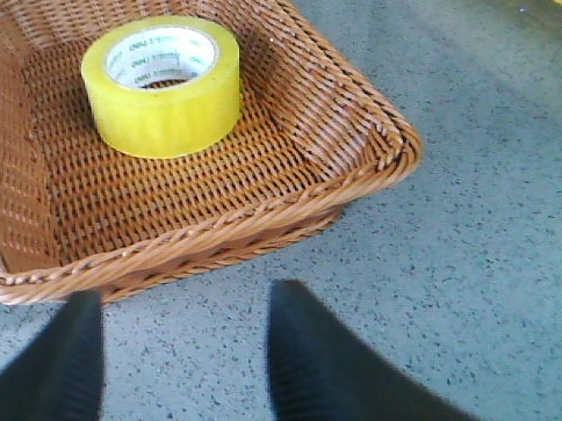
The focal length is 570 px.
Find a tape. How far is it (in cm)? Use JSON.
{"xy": [166, 122], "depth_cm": 37.0}
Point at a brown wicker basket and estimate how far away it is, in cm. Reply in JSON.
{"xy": [65, 213], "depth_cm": 36.6}
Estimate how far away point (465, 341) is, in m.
0.291
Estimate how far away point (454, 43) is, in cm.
47.4
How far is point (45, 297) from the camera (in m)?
0.257
